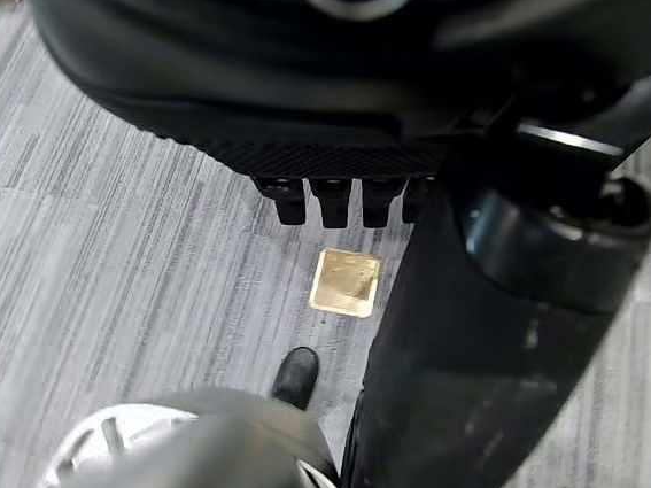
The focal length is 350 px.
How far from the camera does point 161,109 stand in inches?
2.51

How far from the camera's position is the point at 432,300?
0.198 ft

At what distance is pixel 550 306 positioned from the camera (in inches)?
1.94

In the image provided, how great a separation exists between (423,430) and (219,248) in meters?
0.642

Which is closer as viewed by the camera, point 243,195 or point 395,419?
point 395,419

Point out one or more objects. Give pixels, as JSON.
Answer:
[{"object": "small brass square", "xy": [346, 281]}]

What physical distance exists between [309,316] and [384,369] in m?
0.545

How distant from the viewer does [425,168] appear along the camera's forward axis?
0.078 metres

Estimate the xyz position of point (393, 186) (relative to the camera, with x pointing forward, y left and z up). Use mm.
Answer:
(118, -23, 19)

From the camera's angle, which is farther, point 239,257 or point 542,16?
point 239,257

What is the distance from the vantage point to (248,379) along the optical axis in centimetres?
59.1

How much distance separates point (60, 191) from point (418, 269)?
909mm

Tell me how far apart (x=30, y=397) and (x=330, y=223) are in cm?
76.4

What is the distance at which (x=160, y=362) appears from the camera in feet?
2.043

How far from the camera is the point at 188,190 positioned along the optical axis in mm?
723

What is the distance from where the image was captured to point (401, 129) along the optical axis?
6.3 centimetres

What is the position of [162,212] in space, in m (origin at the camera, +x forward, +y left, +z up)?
(0.716, 0.317, 0.059)

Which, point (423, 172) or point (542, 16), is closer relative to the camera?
point (542, 16)
